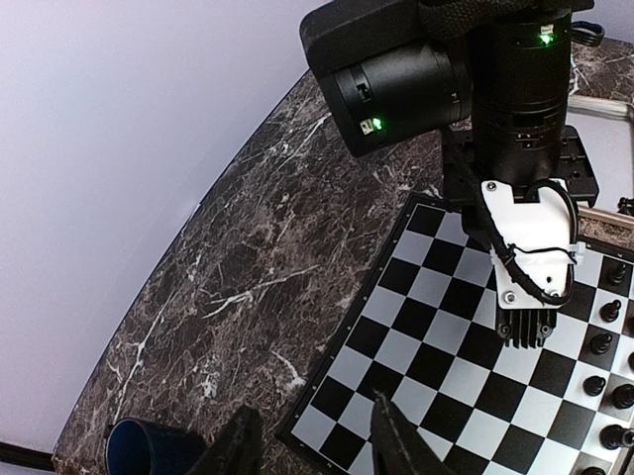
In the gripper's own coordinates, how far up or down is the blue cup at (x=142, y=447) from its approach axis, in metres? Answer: down: 0.259 metres
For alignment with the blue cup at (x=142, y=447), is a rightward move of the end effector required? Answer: no
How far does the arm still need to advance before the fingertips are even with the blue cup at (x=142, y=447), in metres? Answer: 0.121 metres
